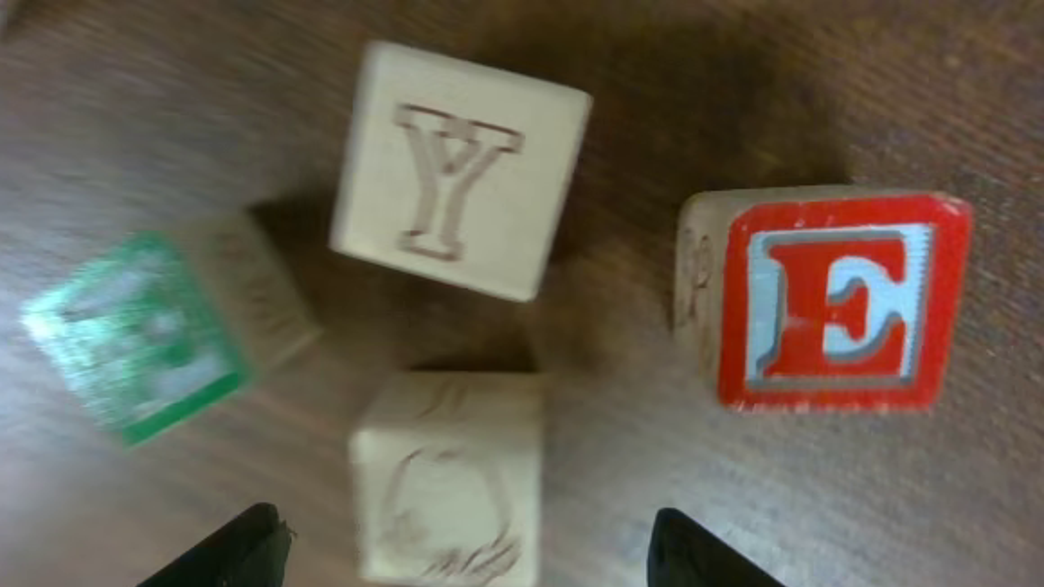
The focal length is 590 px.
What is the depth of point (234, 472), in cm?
13.6
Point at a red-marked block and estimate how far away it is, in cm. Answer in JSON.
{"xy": [821, 267], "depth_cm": 7.8}
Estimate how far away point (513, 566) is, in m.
0.098
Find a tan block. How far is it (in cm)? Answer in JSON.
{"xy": [450, 434], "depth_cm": 9.4}
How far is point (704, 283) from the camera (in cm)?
9.0
